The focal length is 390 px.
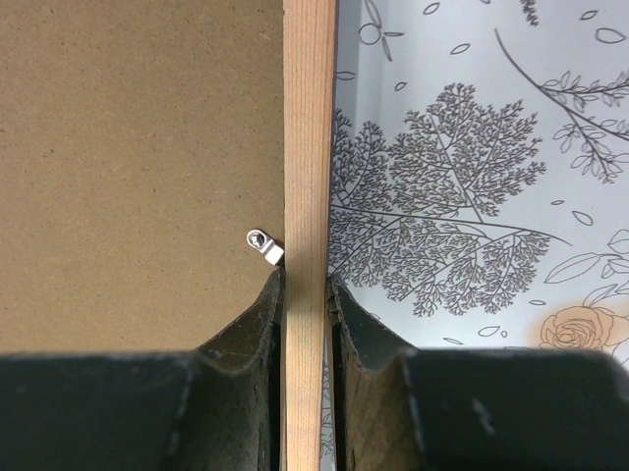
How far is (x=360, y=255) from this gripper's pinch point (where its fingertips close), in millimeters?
24

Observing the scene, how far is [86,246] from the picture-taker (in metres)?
0.15

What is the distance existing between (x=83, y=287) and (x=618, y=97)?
8.13 inches

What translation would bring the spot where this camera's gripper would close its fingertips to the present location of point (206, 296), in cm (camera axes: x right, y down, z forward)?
(-4.1, 0.7, 0.9)

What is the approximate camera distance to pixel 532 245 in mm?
145

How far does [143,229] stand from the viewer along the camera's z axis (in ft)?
0.48

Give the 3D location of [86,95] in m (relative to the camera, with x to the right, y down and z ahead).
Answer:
(-0.076, -0.048, 0.129)

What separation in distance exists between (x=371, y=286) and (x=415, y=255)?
0.072 feet

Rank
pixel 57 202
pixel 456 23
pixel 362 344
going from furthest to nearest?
pixel 57 202 > pixel 456 23 > pixel 362 344

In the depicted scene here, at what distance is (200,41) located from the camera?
12.2cm

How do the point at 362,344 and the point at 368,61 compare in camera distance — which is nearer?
the point at 362,344

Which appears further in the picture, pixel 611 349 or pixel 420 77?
pixel 611 349

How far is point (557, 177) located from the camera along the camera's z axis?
134mm

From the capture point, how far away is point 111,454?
2.9 cm

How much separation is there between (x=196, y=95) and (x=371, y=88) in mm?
59

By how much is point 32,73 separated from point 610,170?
0.651 ft

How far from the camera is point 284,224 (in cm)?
13.3

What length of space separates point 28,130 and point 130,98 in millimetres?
40

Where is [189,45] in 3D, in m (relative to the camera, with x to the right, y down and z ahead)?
(-0.040, -0.061, 0.122)

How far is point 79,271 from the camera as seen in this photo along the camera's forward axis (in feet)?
0.50

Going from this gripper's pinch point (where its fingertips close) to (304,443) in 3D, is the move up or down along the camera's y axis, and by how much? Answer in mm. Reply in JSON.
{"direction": "down", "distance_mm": 81}

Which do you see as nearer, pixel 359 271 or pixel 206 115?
pixel 206 115

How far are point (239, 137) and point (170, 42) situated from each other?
0.119 feet

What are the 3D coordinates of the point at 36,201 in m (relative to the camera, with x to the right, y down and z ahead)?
(-0.104, -0.013, 0.143)

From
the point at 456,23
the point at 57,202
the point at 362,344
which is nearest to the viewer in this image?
the point at 362,344

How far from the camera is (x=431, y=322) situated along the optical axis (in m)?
0.16

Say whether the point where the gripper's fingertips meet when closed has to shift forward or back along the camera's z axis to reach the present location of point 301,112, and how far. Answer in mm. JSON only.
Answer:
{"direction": "back", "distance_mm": 23}
